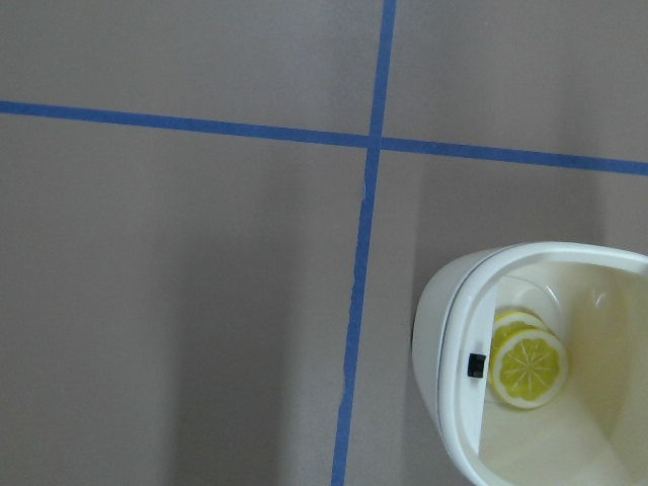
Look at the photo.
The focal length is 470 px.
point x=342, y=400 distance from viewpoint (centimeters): 36
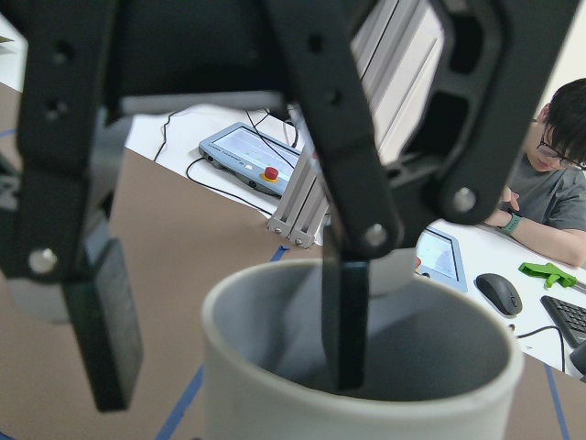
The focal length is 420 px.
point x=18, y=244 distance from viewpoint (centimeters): 9
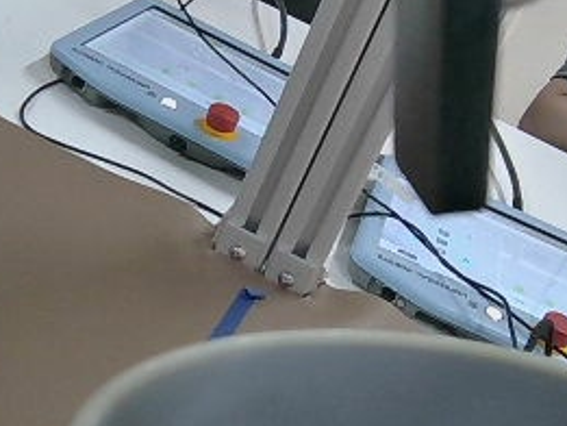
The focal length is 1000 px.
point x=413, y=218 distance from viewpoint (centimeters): 90
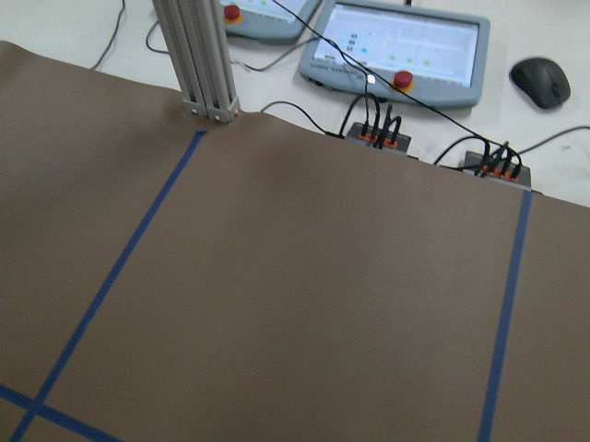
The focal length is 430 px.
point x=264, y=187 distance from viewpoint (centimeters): 51
